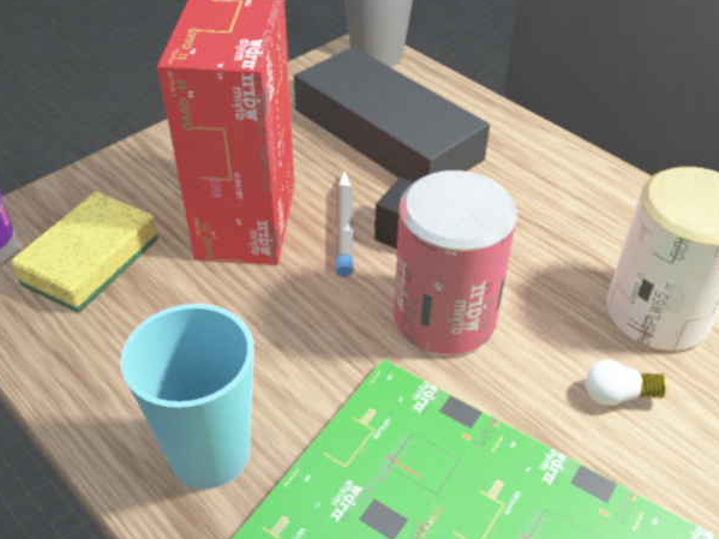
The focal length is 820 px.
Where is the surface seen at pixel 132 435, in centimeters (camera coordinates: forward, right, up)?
(52.6, -14.5, -10.6)

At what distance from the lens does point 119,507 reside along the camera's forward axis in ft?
1.609

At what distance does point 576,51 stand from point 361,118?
484mm

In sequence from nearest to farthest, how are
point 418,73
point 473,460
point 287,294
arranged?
point 473,460 → point 287,294 → point 418,73

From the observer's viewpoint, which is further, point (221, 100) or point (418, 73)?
point (418, 73)

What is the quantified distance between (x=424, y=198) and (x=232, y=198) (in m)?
0.148

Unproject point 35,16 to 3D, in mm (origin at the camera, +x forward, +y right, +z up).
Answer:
(2458, -969, 757)

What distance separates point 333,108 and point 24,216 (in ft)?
0.902

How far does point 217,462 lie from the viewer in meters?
0.477

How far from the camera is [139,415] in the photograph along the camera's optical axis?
53.6 cm

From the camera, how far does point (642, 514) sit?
480mm

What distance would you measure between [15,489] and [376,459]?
3.473 feet

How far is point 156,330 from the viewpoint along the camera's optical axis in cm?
46.7

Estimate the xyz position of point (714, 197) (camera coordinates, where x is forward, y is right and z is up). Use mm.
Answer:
(525, 226, 46)

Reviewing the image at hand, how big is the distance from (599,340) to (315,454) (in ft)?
0.726

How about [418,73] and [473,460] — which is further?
[418,73]

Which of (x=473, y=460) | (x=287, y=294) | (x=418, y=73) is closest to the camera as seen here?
(x=473, y=460)

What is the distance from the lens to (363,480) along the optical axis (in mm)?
494

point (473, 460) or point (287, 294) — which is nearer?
point (473, 460)

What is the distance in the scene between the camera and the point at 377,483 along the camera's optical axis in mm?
492

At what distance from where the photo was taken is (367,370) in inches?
22.19

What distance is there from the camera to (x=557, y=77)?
3.655ft

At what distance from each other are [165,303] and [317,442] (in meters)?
0.171
